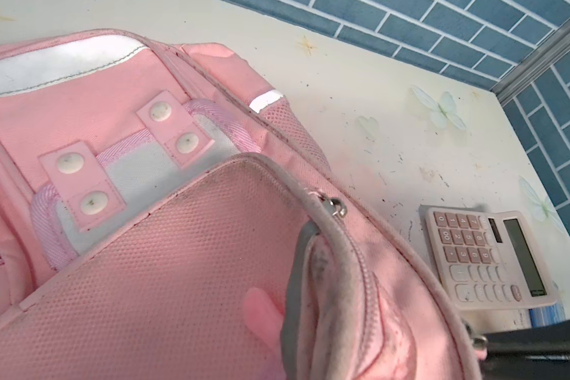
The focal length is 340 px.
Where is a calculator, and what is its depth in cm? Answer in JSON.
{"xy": [493, 271], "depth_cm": 39.8}
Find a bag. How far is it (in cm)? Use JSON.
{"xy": [100, 215], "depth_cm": 20.6}
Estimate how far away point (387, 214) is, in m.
0.394
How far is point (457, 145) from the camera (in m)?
0.540
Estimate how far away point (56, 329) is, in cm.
17.3
